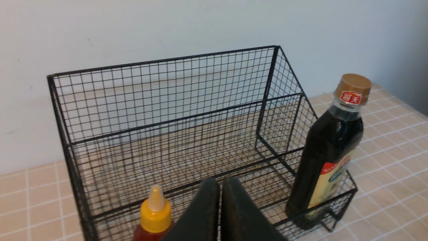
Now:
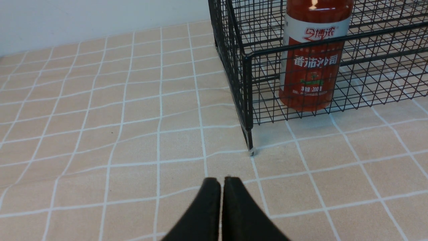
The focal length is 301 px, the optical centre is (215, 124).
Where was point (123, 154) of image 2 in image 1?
out of view
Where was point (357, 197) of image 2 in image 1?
out of view
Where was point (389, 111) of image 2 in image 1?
out of view
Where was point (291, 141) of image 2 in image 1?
out of view
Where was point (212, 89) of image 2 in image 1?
out of view
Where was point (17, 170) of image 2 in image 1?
out of view
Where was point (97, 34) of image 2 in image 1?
out of view
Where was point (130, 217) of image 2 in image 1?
out of view
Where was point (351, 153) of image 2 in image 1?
out of view
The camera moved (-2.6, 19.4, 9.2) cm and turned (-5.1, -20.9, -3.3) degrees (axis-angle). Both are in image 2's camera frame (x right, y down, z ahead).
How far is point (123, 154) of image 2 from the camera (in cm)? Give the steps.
Same point in image 1: out of view, so can't triangulate
Estimated depth ~ 33.6 cm
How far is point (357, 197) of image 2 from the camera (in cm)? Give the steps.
Same point in image 1: out of view, so can't triangulate
Estimated depth ~ 27.0 cm
